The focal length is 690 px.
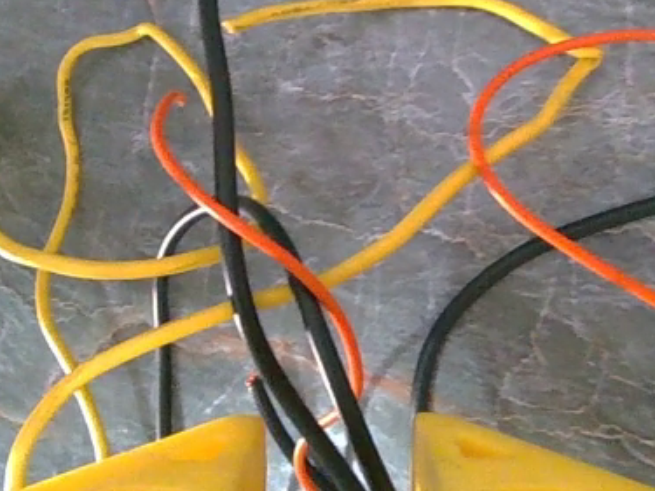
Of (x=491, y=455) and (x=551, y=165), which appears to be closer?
(x=491, y=455)

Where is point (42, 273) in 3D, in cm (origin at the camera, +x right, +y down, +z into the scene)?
(-7.0, 0.7, 17.0)

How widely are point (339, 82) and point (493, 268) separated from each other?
0.160ft

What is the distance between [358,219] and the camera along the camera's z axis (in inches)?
5.49

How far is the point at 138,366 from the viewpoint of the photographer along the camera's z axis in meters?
0.16

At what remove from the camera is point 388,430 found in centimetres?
14.0

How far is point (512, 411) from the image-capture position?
130 mm

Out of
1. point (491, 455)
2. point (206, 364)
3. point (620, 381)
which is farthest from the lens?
point (206, 364)

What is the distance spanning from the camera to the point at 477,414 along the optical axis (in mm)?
133

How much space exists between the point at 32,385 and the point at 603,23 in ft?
0.51

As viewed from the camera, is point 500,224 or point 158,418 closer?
point 500,224

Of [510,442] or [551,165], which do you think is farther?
[551,165]

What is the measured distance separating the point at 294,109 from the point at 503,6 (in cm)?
4.7

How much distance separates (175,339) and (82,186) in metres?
0.04

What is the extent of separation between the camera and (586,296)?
12.4cm

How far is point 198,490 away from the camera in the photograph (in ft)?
0.23

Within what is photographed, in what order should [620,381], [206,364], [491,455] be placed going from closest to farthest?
1. [491,455]
2. [620,381]
3. [206,364]

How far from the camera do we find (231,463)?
0.253 ft

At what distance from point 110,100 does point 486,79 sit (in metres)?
0.09

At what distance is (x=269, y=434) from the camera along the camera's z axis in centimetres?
15.1

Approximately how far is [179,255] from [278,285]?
2.5 centimetres

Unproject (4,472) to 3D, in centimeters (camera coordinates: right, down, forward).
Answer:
(-8.3, 5.8, 18.0)

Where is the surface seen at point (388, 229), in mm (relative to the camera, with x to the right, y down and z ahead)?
(12, -3, 138)
